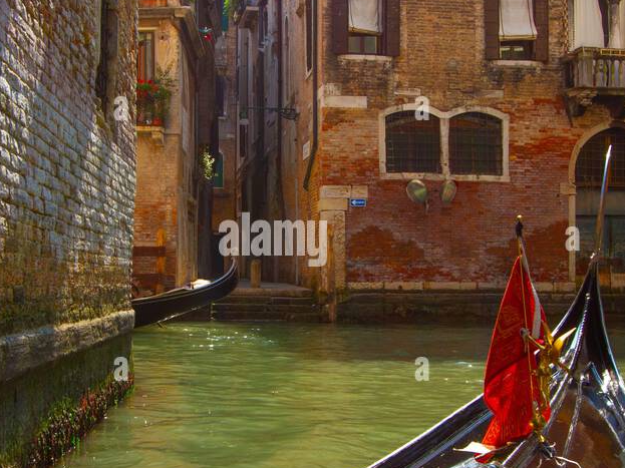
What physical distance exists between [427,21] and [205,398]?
10.4 metres

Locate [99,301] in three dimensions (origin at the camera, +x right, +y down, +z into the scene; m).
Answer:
(-1.56, 0.49, 6.64)

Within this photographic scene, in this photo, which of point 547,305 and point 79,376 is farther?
point 547,305

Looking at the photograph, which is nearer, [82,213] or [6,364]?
[6,364]

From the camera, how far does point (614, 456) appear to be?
3152 millimetres

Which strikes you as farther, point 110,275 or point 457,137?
point 457,137

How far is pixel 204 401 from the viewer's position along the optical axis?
7.37m

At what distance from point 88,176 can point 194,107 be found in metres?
12.9

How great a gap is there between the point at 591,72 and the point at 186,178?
7.13 meters

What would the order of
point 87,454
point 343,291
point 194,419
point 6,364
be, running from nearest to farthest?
point 6,364, point 87,454, point 194,419, point 343,291

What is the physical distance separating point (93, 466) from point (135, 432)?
100 centimetres

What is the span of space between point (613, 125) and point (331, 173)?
508cm

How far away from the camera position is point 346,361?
10187 millimetres

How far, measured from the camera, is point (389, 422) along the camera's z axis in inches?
258

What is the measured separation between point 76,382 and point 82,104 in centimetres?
188

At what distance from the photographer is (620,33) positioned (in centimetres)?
1674

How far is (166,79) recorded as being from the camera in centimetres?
1451

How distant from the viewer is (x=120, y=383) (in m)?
7.36

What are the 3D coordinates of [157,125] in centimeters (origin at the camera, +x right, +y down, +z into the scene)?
(-242, -167, 1422)

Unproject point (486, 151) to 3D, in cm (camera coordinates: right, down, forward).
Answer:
(300, -141, 1614)

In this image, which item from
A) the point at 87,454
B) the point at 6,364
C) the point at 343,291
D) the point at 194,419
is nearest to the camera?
the point at 6,364

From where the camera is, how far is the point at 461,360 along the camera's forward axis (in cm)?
1036

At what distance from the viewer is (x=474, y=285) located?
15.8 meters
